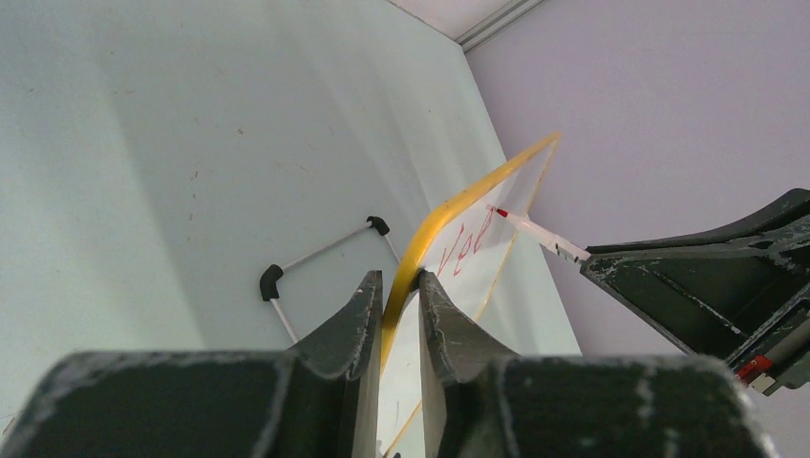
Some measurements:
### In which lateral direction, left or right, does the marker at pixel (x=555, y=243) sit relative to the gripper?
That's right.

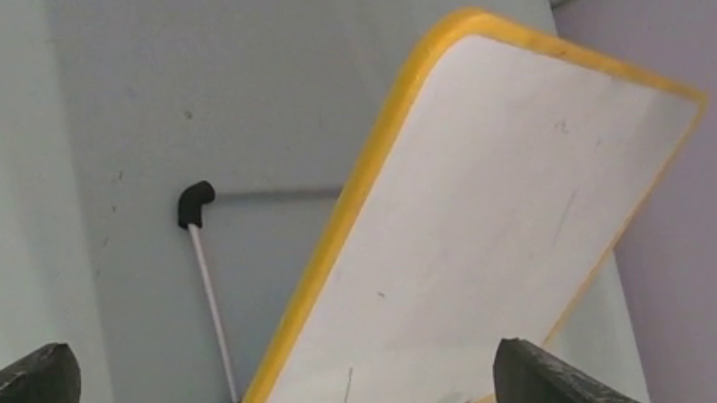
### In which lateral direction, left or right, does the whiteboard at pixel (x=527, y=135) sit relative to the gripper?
That's right.

